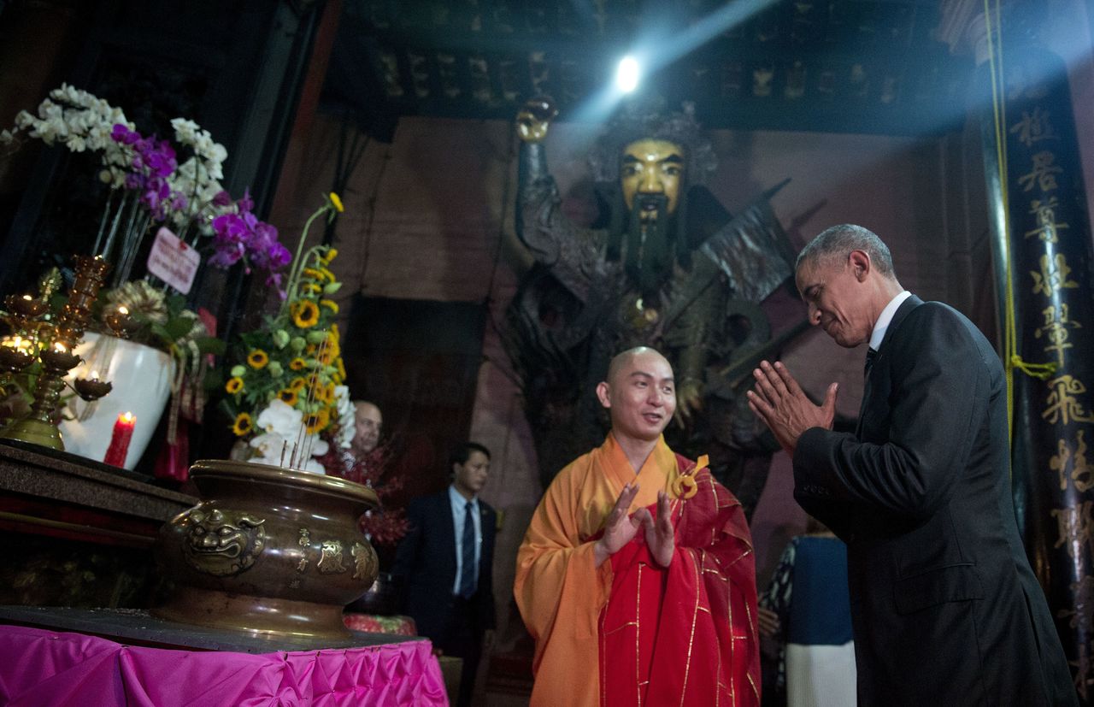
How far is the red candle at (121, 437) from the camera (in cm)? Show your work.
Edges: (127, 412), (113, 466)
Physical size ~ 14.4 cm
Size in the image = sqrt((127 - 113)**2 + (466 - 412)**2) = 56 px
Focal length ~ 740 px
Distance from the camera = focal length * physical size / size in the image = 740 * 14.4 / 56 = 190.3 cm
